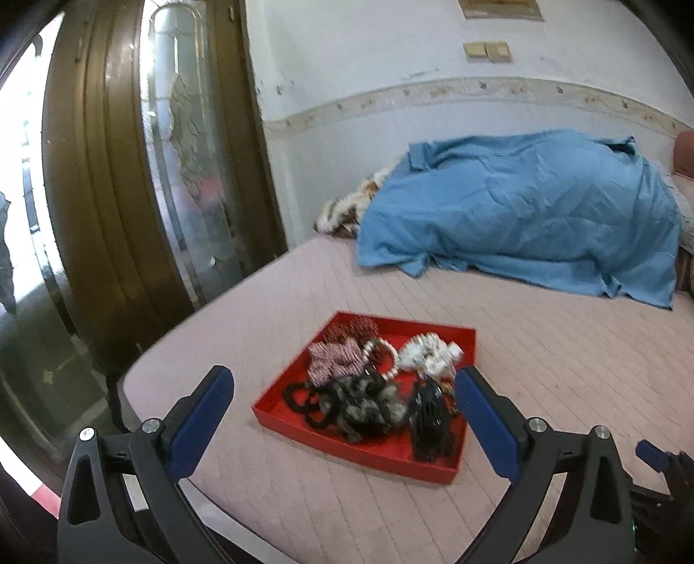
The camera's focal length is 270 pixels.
the depth at the spot at pixel (233, 337) (inches)? Format: JSON
=> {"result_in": 20.0}
The spot at pixel (163, 212) is how far from the red tray located at (278, 408) (inches)? Format: JSON
=> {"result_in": 34.6}
What's the range from the camera to the red tray located at (278, 408) (inches)? Format: JSON
=> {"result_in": 12.7}
Guess how far the spot at pixel (361, 399) is from the lens. I need it in inches. Format: JSON
=> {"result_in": 10.8}
Determine whether the spot at pixel (249, 124) or the spot at pixel (163, 212) is closer to the camera. Format: JSON
=> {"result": "spot at pixel (163, 212)"}
